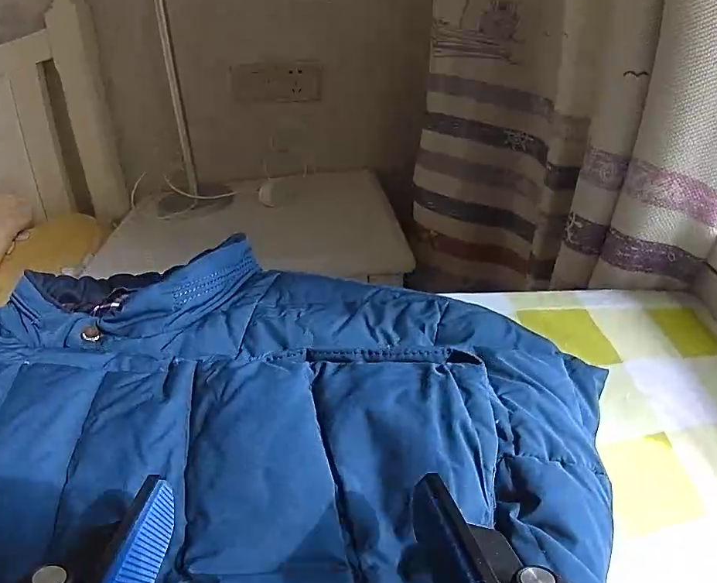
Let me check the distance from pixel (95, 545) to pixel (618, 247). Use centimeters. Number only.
37.6
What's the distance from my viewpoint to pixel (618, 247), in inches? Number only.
13.2
